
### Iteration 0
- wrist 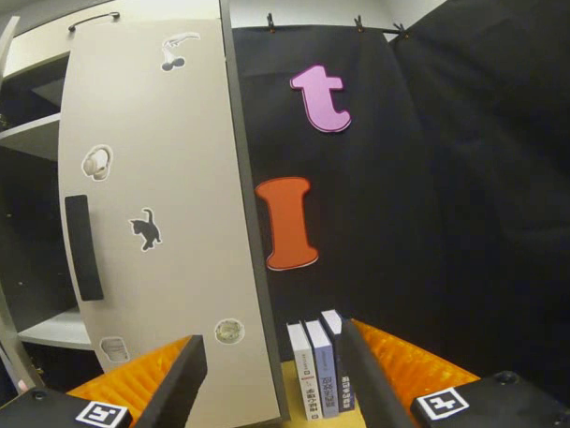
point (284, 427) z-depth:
63 centimeters.
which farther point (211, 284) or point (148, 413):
Point (211, 284).
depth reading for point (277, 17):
134 centimeters.

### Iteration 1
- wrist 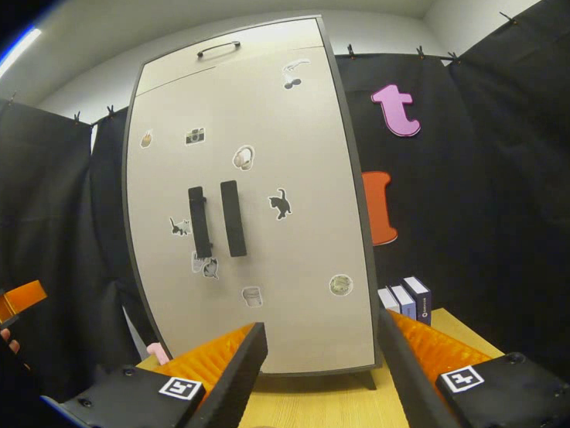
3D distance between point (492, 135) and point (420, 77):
50 centimeters.
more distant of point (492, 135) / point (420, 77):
Point (420, 77).
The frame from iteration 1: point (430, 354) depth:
8 centimeters.

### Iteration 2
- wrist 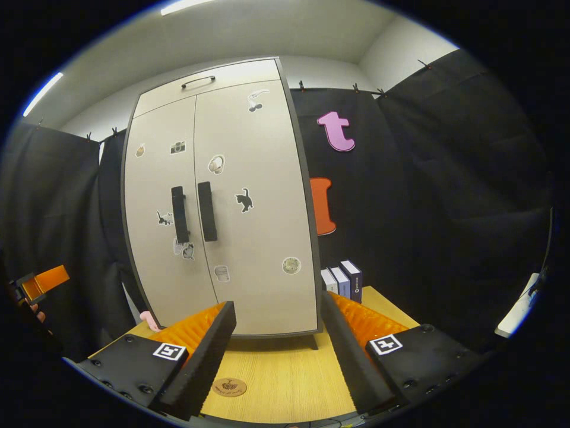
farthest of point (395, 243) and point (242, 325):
Point (395, 243).
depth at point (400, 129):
99 centimeters.
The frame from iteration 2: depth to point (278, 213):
47 centimeters.
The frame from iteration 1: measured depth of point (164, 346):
53 centimeters.
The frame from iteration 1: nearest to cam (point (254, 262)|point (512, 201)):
Point (254, 262).
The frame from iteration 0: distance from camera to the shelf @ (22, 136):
43 centimeters.
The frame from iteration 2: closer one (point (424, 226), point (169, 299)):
Point (169, 299).
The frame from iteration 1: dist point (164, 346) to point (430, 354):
69 centimeters.
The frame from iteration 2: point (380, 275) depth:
105 centimeters.
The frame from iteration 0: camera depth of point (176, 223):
44 centimeters.
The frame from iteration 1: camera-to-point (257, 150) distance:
50 centimeters.
